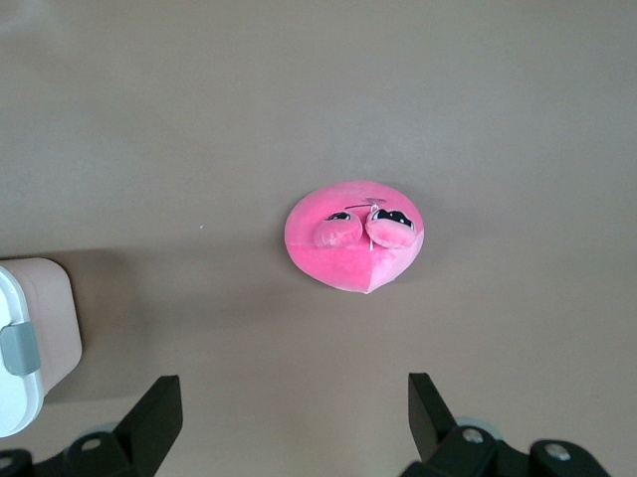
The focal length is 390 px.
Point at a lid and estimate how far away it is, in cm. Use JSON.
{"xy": [21, 382], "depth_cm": 48.2}
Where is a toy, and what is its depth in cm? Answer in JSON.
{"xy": [354, 234], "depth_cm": 41.8}
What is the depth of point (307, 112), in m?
0.58
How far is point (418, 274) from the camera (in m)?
0.62
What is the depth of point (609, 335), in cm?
62.8
